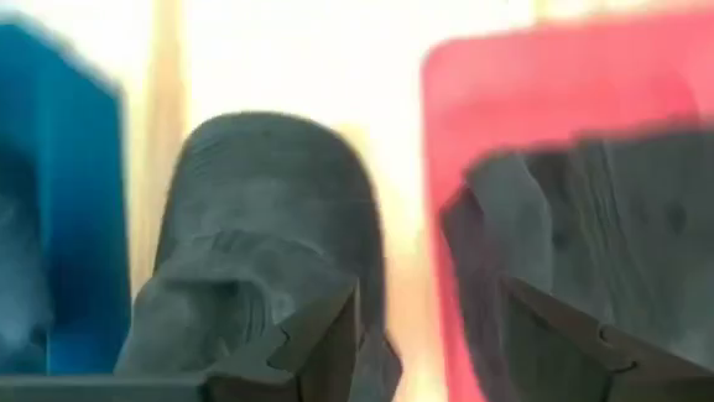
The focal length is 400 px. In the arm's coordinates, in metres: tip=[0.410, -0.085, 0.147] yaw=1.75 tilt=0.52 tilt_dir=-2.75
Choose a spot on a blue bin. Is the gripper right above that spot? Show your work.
Blue bin: at (56, 106)
Going straight down, the gripper lands at: (439, 293)
Error right in the picture ≈ -0.225 m
Error up in the picture ≈ 0.111 m
Picture right, in the arm's axes = (cos(yaw), sin(yaw)) = (cos(1.75), sin(1.75)) = (-0.178, 0.984)
Picture up, in the arm's axes = (-sin(yaw), cos(yaw)) = (-0.984, -0.178)
Move = error right × picture right + error up × picture up = -0.225 × (-0.178, 0.984) + 0.111 × (-0.984, -0.178) = (-0.069, -0.241) m
New position = tip + move = (0.410, -0.085) + (-0.069, -0.241) = (0.341, -0.326) m
Length of the move = √((-0.069)² + (-0.241)²) = 0.251 m
Lined up (within 0.02 m)? 0.251 ≥ 0.02, so no
